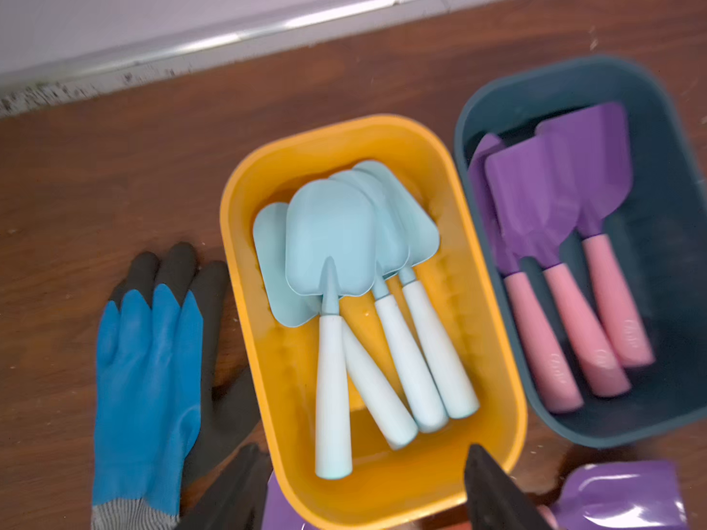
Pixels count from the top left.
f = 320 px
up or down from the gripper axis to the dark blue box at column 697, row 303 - Down
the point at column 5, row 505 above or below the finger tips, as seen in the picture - Below
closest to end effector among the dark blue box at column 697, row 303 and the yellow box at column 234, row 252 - The yellow box
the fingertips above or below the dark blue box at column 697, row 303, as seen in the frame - Below
